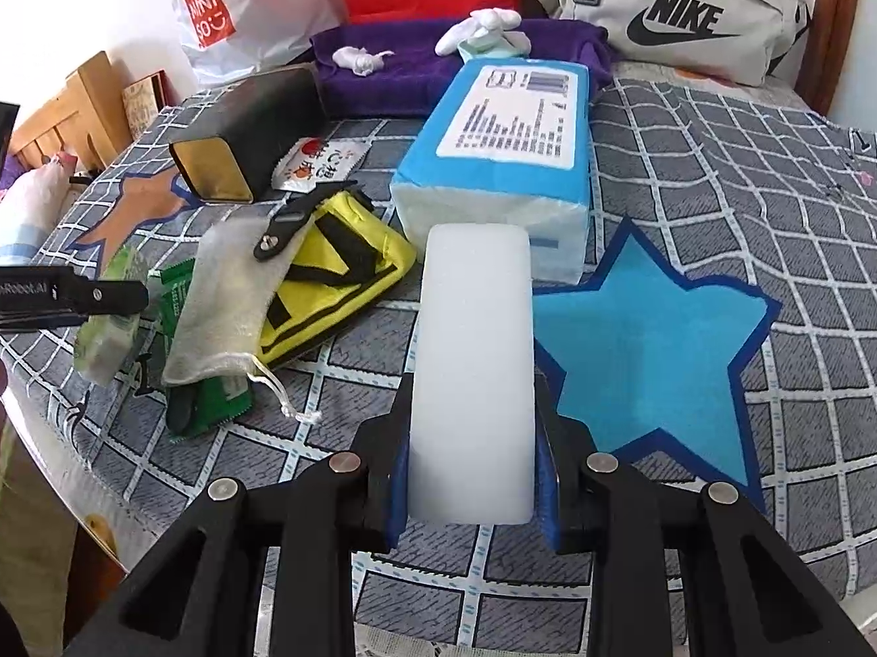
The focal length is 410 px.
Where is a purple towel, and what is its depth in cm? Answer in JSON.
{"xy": [416, 76], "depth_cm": 29.3}
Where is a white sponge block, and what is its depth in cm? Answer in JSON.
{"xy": [470, 471], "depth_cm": 8.9}
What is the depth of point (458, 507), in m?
0.09
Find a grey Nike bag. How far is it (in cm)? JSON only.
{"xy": [668, 5], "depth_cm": 34.1}
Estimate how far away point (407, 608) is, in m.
0.11
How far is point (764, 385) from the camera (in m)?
0.15
